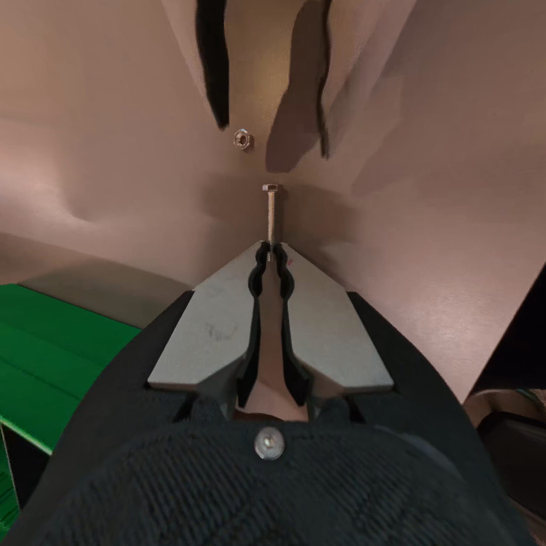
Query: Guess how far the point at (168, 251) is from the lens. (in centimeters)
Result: 19.0 centimeters
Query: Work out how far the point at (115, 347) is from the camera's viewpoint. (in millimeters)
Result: 185 millimeters
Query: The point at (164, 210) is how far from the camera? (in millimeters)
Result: 182 millimeters
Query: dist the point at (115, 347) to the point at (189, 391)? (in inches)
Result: 6.1 inches
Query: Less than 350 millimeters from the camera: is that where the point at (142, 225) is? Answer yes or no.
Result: yes
